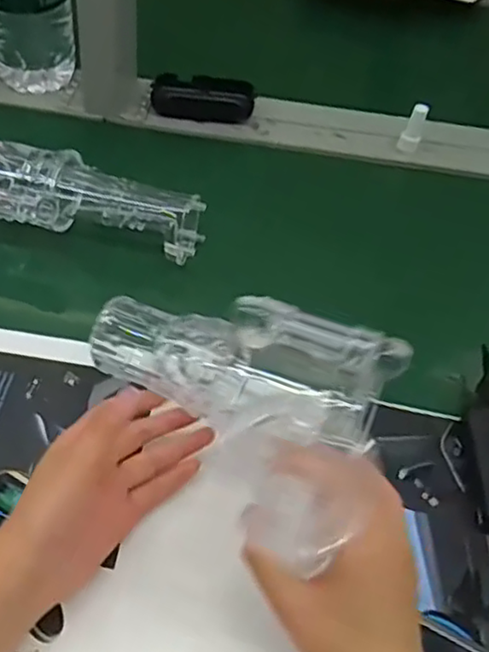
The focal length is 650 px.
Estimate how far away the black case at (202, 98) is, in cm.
71.4
